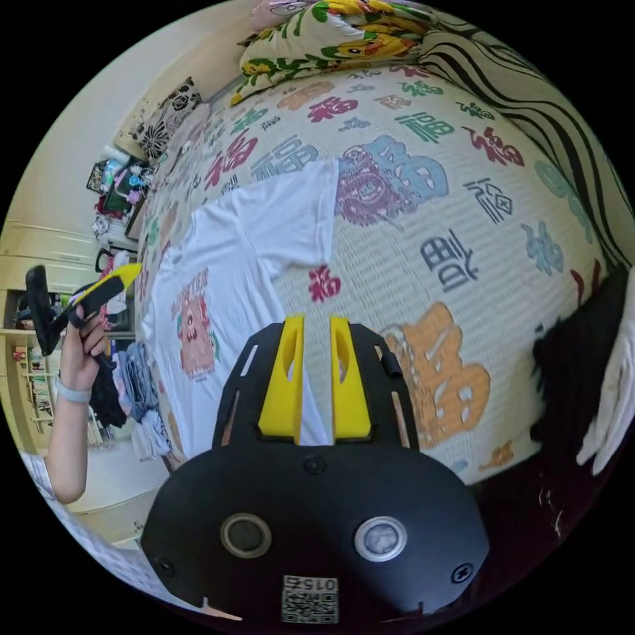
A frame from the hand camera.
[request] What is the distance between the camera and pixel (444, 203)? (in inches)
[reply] 6.3 inches.
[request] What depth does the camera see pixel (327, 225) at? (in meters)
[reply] 0.213 meters.
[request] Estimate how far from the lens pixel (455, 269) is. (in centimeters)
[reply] 15.8 centimeters.
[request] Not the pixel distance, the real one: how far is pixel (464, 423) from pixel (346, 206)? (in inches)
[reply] 11.3 inches.
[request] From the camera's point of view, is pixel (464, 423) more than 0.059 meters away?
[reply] Yes.
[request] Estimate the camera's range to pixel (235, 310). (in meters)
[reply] 0.273 meters.
